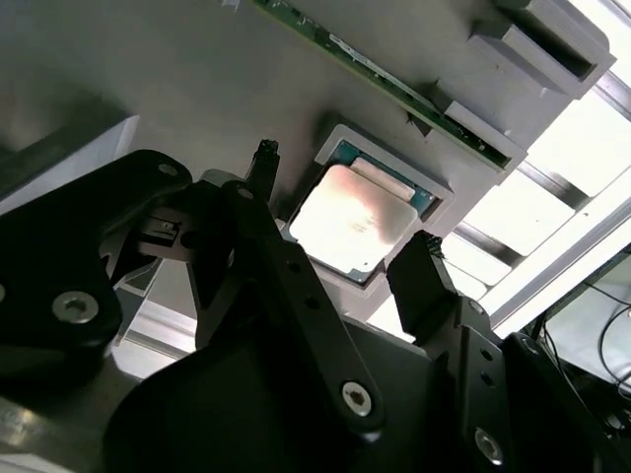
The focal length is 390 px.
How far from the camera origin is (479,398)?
0.248 feet

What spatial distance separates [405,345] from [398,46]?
0.344 feet

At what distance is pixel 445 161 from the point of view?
161 mm

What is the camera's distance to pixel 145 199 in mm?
89

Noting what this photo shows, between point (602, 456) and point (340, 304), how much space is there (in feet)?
0.441

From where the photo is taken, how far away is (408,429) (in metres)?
0.068

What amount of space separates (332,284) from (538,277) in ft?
0.356

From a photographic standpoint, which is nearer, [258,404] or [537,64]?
[258,404]

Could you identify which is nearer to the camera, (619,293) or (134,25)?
(134,25)

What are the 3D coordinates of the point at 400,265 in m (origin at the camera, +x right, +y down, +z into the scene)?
(0.033, 0.012, 0.147)

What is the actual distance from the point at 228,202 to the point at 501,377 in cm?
7.8

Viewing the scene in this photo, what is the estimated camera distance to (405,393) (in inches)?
2.99

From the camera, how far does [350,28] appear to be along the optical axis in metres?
0.136

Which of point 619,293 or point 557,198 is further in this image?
point 619,293

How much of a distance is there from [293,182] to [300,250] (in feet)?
0.260

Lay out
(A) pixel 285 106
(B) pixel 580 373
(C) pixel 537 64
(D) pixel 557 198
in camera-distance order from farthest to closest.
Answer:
(B) pixel 580 373, (D) pixel 557 198, (A) pixel 285 106, (C) pixel 537 64

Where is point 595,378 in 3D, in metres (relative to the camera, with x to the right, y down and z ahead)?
(1.055, 0.541, 1.450)

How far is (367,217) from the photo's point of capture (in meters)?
0.160

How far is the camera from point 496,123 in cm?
15.3

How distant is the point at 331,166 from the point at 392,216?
3.3 centimetres

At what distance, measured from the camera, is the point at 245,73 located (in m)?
0.145

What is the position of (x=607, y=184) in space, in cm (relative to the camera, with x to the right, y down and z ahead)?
(13.3, -2.3, 17.4)

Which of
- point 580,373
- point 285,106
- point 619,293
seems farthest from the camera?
point 580,373
